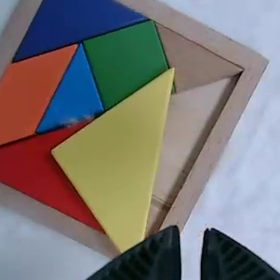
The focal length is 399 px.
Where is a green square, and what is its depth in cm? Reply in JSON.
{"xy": [125, 58], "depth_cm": 19.1}
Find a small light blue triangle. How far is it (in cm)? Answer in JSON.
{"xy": [76, 98], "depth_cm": 18.9}
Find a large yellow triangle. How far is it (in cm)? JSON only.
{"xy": [121, 159], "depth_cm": 19.2}
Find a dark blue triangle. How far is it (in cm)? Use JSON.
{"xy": [68, 14], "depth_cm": 19.0}
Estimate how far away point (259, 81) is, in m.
0.208
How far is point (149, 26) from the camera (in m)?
0.192
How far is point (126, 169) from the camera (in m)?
0.193
